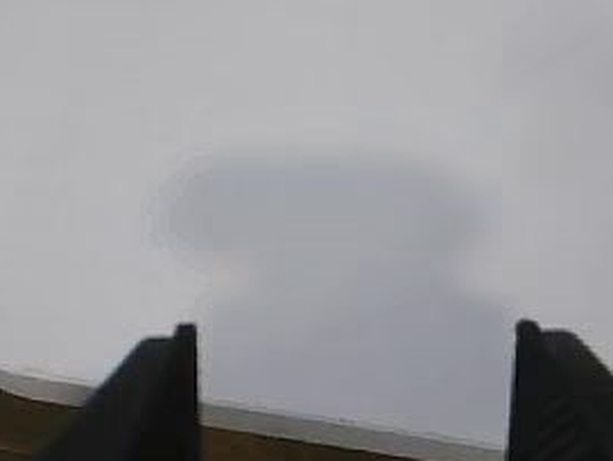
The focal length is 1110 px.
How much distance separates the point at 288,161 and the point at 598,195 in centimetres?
10.9

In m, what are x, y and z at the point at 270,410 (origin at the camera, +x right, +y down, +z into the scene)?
(-0.011, 0.054, 0.341)

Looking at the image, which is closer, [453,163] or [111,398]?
[111,398]

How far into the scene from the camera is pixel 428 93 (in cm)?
40.6

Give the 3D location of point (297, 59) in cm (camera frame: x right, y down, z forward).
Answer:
(-0.3, -6.4, 41.2)

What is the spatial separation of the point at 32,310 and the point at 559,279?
0.170m

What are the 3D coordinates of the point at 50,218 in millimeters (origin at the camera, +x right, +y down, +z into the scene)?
(-84, -4, 372)

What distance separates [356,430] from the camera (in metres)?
0.340

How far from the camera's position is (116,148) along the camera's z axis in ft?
1.275

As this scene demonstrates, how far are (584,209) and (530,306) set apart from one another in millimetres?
45

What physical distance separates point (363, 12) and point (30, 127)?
0.433 feet

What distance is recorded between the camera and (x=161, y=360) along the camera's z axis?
0.358 feet

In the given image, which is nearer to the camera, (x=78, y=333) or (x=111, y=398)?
(x=111, y=398)

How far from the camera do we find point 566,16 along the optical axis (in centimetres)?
42.8

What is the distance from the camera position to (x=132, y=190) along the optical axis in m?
0.379

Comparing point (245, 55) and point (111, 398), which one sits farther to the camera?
point (245, 55)

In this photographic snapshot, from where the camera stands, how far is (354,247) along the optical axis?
1.216 feet

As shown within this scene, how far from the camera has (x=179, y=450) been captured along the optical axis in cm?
10.9

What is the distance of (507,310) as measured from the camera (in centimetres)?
36.0

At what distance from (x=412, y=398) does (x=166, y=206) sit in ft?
0.346

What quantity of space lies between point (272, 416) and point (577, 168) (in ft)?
0.464
